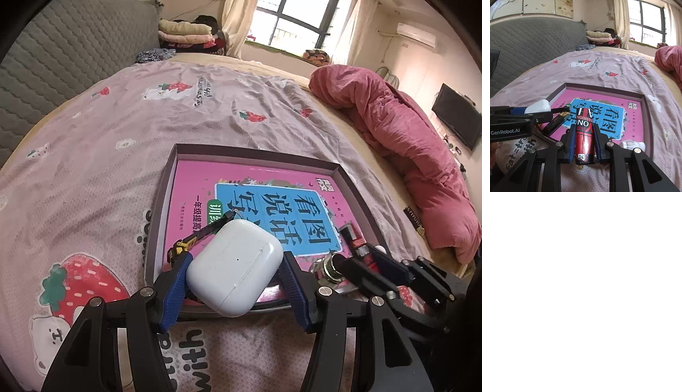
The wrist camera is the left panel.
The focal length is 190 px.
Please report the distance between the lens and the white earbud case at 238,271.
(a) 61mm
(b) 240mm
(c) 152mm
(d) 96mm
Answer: d
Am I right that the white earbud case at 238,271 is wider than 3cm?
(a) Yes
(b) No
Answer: a
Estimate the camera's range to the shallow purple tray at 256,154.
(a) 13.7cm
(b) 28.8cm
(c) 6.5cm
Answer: b
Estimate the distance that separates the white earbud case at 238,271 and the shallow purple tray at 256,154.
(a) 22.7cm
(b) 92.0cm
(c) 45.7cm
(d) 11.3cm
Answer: a
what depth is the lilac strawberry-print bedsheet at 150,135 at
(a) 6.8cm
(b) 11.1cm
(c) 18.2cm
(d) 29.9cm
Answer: d
